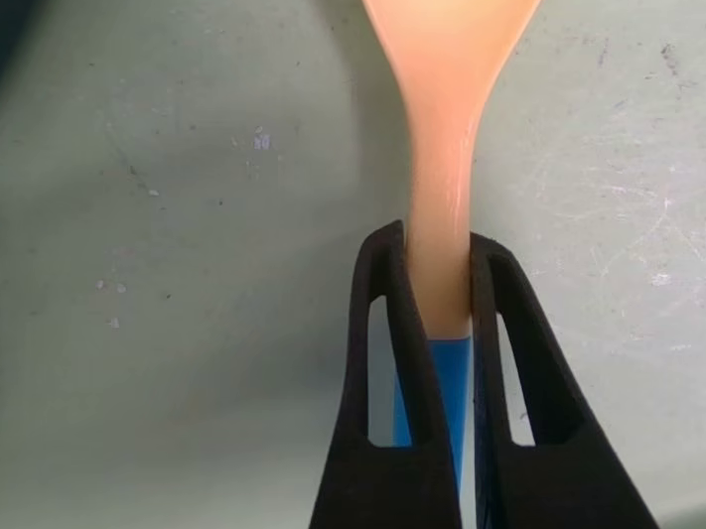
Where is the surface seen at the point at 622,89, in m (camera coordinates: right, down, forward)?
(0.055, -0.036, 0.128)

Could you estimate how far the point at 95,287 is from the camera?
0.138 metres

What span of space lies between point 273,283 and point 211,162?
2.8 centimetres

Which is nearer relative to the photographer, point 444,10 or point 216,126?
point 444,10

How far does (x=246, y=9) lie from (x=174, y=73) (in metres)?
0.019

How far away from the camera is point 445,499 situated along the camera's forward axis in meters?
0.075

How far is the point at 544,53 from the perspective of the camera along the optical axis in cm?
12.7

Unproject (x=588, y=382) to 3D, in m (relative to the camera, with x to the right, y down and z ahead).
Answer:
(0.054, 0.027, 0.142)

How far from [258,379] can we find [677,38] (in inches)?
4.46

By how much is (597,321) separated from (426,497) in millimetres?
80

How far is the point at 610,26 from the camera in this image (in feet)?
0.412

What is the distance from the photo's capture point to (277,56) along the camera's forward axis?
0.128 meters

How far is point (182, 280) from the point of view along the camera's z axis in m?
0.138

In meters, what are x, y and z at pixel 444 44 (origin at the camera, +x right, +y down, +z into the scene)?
(0.016, -0.038, 0.110)

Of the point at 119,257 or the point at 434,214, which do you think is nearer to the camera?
the point at 434,214

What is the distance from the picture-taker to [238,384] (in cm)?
14.3

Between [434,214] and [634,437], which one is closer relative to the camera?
[434,214]

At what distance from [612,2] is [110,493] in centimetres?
15.2

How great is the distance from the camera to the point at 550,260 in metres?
0.136

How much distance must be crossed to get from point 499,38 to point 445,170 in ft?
0.081

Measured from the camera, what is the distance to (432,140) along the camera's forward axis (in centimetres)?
11.4
